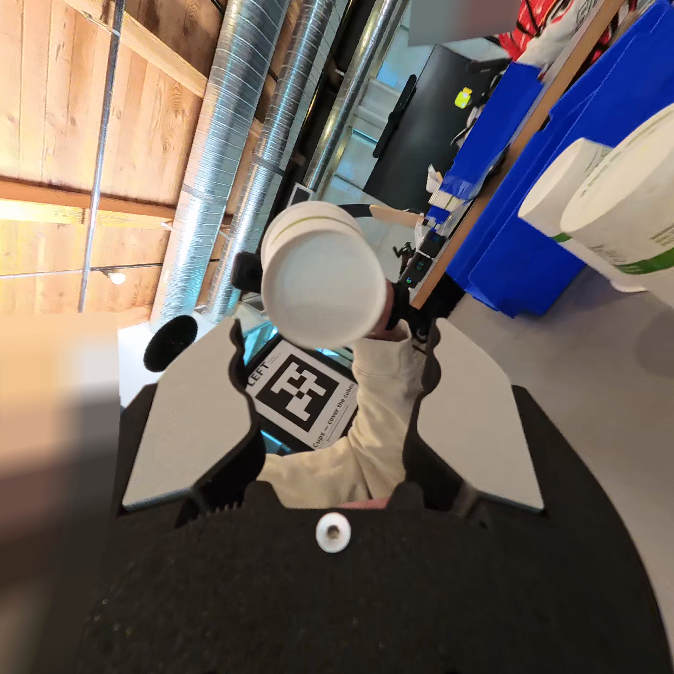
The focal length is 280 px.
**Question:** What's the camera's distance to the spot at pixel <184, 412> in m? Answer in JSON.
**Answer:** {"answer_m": 0.08}

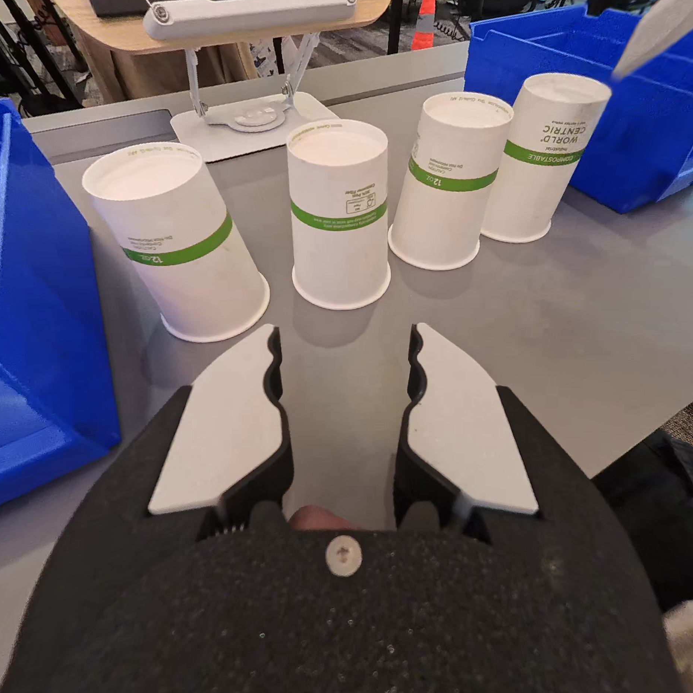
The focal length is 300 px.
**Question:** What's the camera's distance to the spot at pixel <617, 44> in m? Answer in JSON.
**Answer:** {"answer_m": 0.40}

